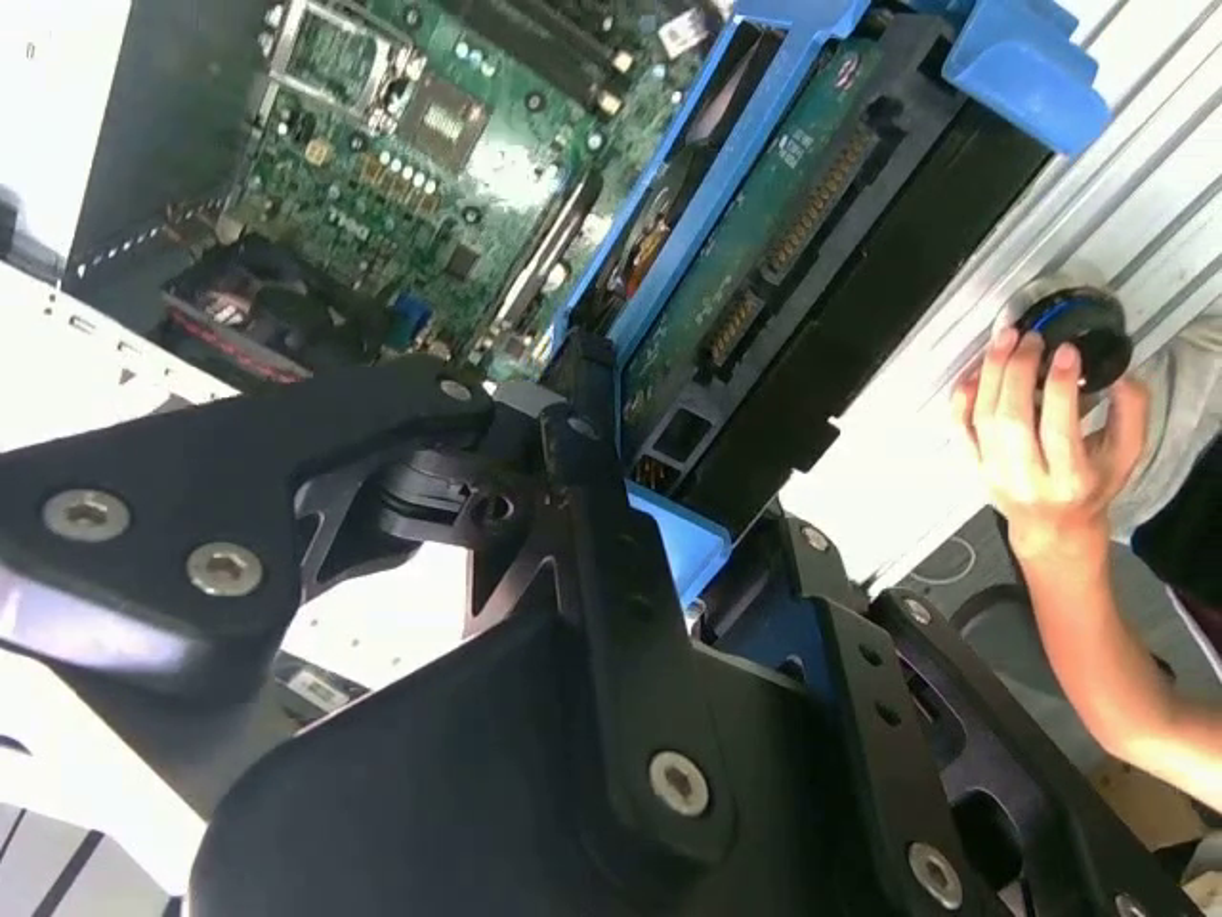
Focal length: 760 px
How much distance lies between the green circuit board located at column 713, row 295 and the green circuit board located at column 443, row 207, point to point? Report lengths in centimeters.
about 36.2cm
